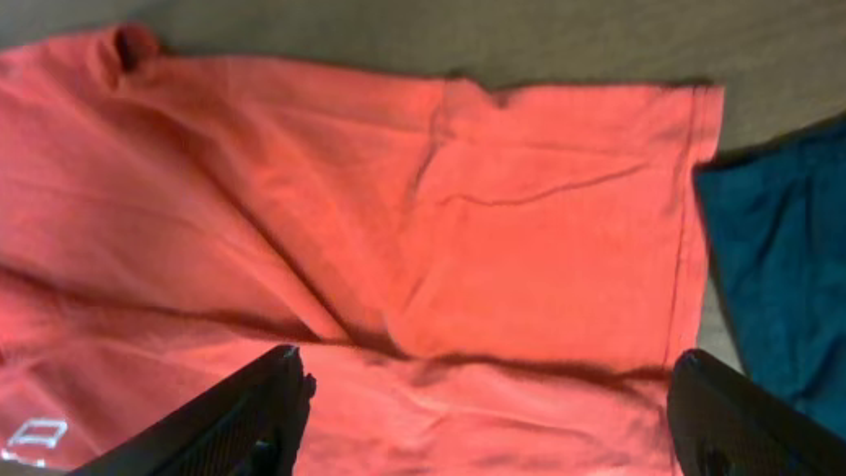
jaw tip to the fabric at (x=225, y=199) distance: 33 cm
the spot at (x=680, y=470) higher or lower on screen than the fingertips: lower
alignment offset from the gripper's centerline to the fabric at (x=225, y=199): left: 19 cm / down: 9 cm
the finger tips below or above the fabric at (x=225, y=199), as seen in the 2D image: below
